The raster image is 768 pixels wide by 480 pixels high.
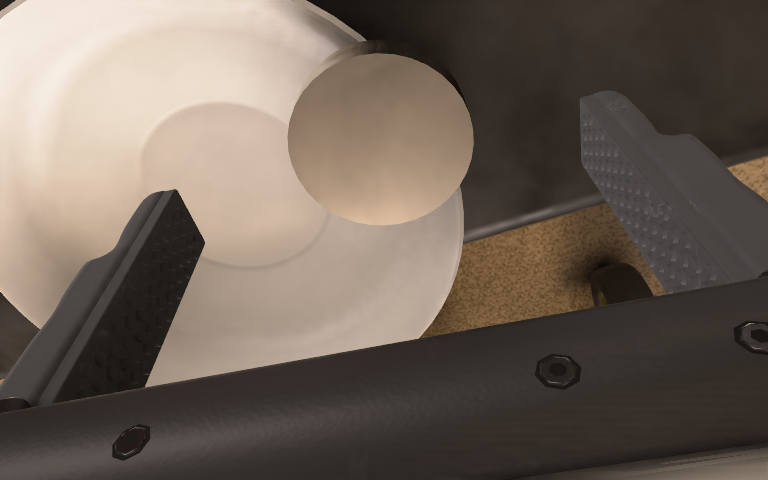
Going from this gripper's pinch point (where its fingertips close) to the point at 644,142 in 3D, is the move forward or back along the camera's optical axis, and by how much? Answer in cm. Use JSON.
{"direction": "back", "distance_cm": 3.8}

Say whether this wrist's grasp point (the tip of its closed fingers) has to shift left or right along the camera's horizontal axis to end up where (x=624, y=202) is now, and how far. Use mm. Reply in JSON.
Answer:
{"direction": "right", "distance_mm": 54}

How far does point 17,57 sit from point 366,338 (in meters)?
0.198

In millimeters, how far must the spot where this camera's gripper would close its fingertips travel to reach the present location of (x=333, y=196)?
56

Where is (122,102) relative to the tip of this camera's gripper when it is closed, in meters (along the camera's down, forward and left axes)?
(-0.043, 0.091, 0.115)

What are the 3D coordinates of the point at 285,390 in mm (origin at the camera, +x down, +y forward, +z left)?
(18, 66, 12)

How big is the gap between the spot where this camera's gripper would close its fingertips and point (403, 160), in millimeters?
46

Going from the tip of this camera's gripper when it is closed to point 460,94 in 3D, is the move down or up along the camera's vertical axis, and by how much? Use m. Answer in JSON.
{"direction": "up", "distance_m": 0.032}

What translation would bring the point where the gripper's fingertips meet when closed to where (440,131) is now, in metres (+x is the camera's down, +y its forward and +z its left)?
(-0.020, 0.038, -0.022)

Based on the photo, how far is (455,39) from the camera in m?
0.237

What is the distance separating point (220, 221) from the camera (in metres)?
0.284

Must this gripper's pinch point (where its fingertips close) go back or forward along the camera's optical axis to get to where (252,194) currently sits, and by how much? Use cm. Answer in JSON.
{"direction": "forward", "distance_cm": 12.3}

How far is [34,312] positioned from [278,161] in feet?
0.461

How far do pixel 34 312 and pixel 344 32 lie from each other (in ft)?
0.675

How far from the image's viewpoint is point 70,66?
0.742 feet

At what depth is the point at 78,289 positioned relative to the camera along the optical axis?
0.394ft

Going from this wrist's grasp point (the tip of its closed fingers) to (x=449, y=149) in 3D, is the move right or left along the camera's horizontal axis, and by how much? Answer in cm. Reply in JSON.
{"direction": "right", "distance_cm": 2.5}

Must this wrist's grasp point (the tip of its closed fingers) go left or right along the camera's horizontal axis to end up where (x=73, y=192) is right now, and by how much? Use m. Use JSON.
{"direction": "left", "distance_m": 0.150}

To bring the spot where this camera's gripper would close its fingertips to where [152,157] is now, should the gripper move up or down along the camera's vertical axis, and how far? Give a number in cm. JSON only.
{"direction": "up", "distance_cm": 2.2}

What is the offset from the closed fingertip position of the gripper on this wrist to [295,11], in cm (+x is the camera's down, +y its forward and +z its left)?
(-6.2, 3.7, 2.9)
